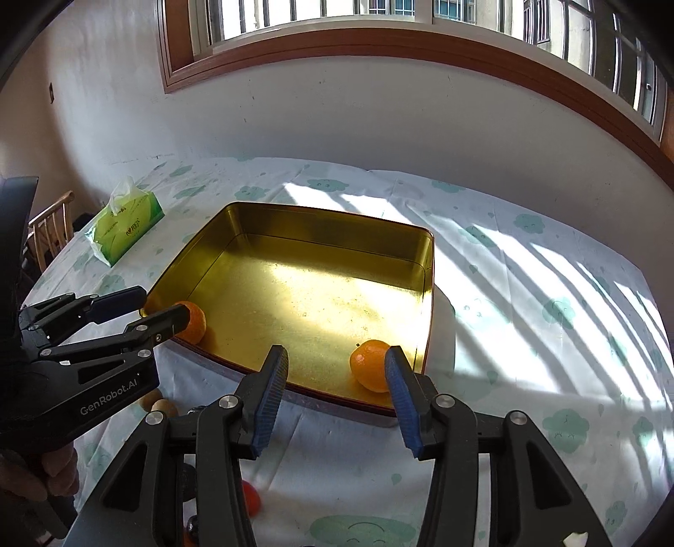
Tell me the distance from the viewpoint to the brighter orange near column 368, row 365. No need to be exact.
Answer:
Roughly 7 inches.
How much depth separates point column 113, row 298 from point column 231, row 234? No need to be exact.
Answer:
Roughly 7 inches.
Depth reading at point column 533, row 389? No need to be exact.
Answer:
Roughly 7 inches.
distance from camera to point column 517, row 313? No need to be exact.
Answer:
Roughly 9 inches.
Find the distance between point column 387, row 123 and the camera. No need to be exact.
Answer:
Roughly 18 inches.
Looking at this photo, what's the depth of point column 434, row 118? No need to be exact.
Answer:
Roughly 17 inches.
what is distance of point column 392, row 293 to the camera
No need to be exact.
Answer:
Roughly 10 inches.
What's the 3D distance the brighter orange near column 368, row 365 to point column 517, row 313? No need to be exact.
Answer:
Roughly 7 inches.
